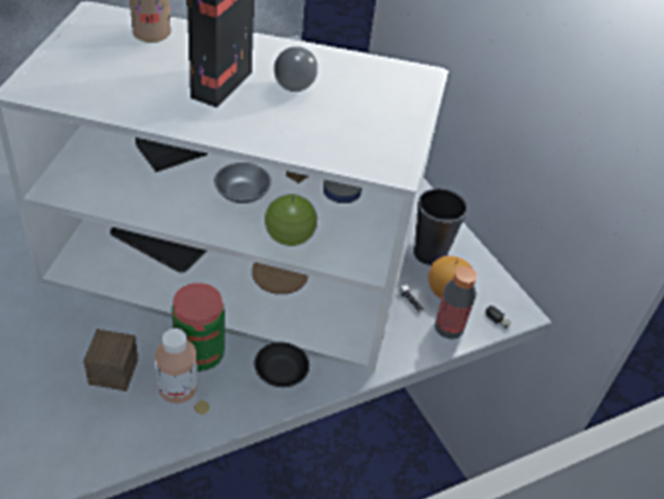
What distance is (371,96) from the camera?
1015mm

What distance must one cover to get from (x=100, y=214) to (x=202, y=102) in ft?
0.72

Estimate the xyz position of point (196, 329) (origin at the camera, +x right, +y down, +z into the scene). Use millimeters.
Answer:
(-179, 105, 1035)

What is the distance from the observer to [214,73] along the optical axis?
36.81 inches

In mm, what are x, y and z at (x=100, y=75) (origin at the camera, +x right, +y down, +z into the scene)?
(-298, -224, 998)

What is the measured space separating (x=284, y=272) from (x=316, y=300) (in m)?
0.07

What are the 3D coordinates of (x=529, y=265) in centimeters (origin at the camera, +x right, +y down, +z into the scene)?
(37.7, 3.0, 159.5)

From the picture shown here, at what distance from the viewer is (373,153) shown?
935 millimetres

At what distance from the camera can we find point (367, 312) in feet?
3.94

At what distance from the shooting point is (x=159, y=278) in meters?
1.20

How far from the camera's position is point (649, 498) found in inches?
33.49

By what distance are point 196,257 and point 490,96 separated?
67.4 cm

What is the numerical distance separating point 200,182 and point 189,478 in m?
1.11

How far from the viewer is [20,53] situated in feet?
4.79

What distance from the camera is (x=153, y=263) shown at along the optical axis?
1.22 m

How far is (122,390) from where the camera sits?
3.512 feet

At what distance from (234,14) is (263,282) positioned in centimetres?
43.8
